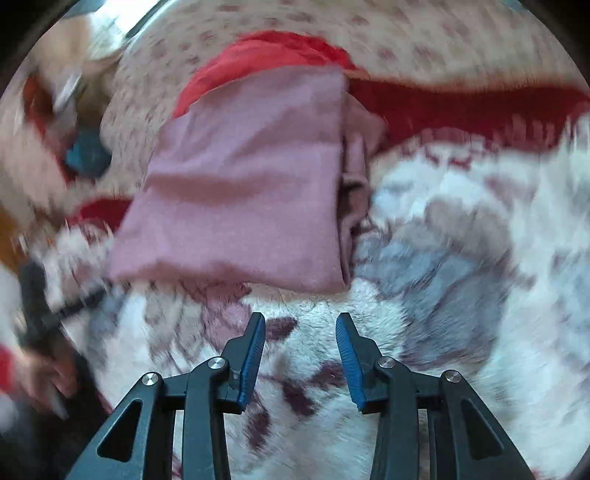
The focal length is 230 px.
Question: What is the Euclidean distance between the garment @ (240, 192) and the blanket @ (443, 277)?
Answer: My estimate is 7.2 inches.

Question: What's the z-distance of the garment @ (240, 192) from the camera?
Answer: That's 8.2 inches.

Question: Depth estimate for the blanket @ (443, 277), please.
Answer: Close to 4.1 inches.

Question: What depth does the camera see the spot at pixel (259, 72) at?
Answer: Somewhere near 7.9 inches.

Question: Relative to the camera, is the spot at pixel (237, 379) farther off than the spot at pixel (408, 176)?
Answer: No.

